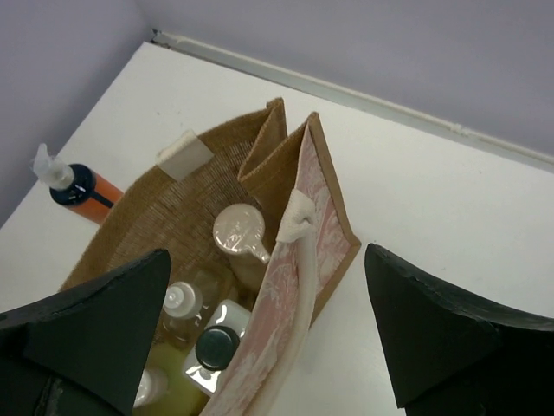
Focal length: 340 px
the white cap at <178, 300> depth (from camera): 284 mm.
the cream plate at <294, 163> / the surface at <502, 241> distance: Cream plate not found.
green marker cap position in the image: No green marker cap visible.
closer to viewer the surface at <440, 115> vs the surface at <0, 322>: The surface at <0, 322>.
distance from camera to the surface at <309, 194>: 262 mm.
